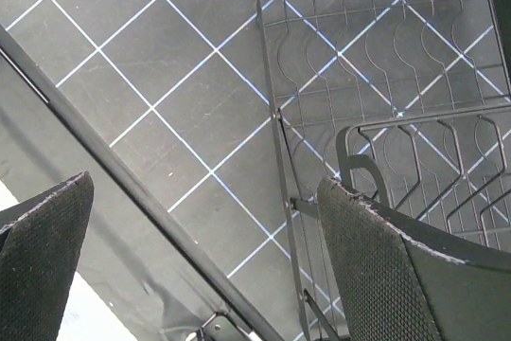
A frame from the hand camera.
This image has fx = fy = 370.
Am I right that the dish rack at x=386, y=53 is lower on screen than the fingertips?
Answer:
No.
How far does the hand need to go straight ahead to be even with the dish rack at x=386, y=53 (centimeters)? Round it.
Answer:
Around 29 centimetres.
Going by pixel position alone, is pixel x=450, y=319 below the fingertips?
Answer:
Yes.
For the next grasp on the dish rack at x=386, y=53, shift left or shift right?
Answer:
Right.
